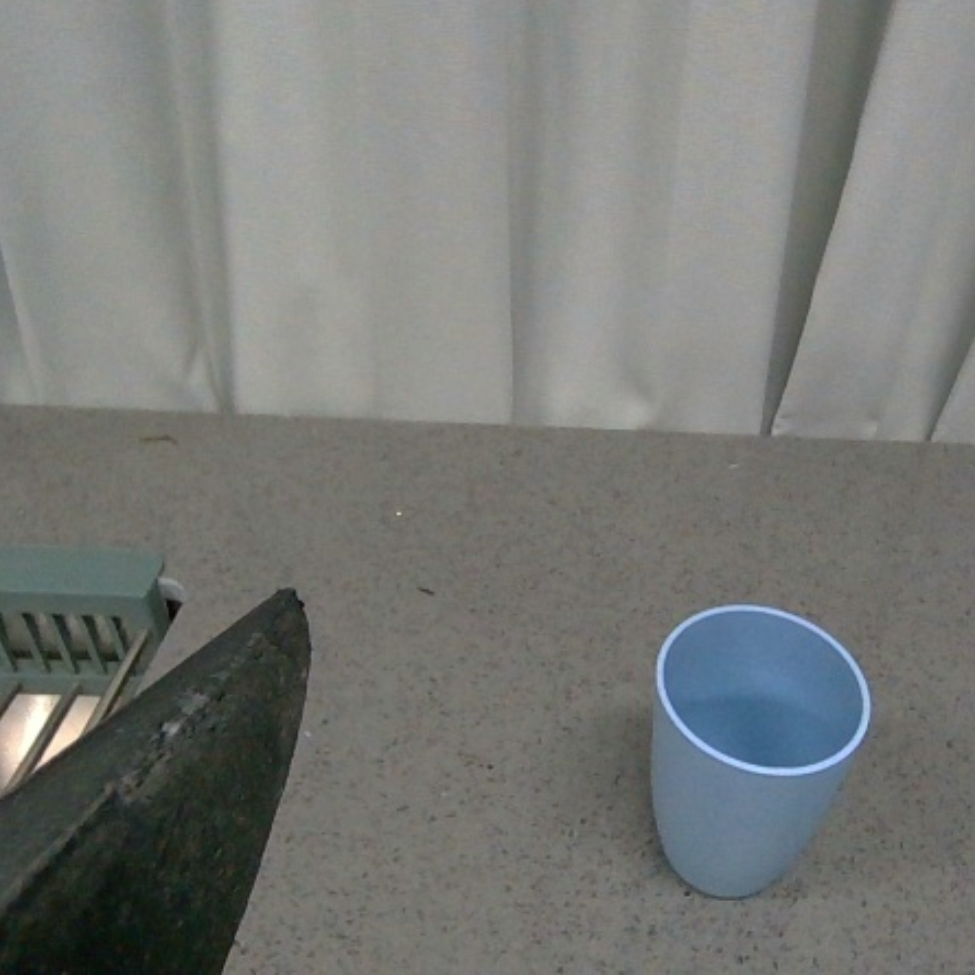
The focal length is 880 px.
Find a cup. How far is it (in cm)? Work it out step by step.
Pixel: (759, 728)
Endpoints: (752, 892), (767, 607)
Size in pixels = √((767 - 752)² + (892 - 607)²) = 285 px
Real size ≈ 11.3 cm
Distance from the camera = focal length · real size / size in pixels = 880 · 11.3 / 285 = 34.9 cm
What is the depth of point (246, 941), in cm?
33.5
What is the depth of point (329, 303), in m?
0.611
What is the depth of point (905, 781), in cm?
41.4
